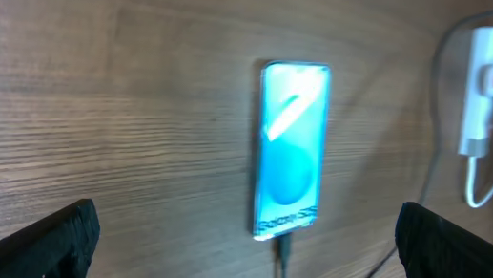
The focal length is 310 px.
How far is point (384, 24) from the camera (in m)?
0.326
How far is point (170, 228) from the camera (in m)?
0.210
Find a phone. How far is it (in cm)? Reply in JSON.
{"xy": [295, 81], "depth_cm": 24.7}
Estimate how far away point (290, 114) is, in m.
0.250
